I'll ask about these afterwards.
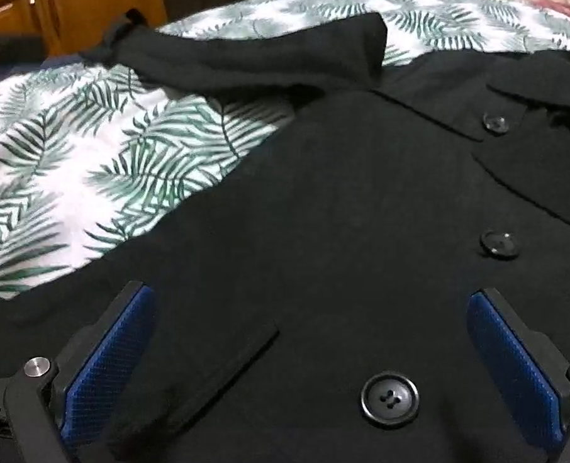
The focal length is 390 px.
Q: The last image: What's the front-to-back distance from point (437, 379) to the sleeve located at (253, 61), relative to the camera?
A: The sleeve located at (253, 61) is 20.1cm farther back.
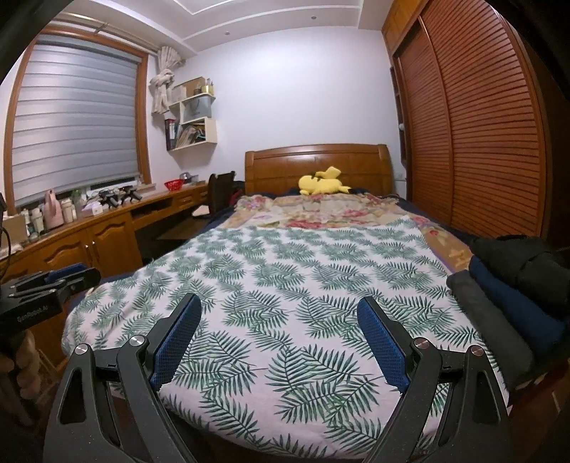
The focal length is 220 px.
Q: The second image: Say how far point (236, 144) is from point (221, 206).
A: About 90.6cm, straight-line.
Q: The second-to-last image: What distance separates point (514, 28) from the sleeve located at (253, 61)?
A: About 42.4cm, straight-line.
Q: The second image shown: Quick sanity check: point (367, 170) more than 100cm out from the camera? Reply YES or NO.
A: YES
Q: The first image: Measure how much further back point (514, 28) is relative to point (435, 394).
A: The gap is 32.0cm.
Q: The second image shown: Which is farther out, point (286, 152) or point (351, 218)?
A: Probably point (286, 152).
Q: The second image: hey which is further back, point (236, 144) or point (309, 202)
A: Farther: point (236, 144)
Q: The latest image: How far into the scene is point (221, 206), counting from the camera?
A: Looks like 175.0cm.
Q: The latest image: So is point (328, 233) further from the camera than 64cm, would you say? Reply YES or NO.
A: YES
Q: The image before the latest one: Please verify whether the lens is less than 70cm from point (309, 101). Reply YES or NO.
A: YES
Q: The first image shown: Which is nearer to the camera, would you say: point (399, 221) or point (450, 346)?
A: Should be point (450, 346).
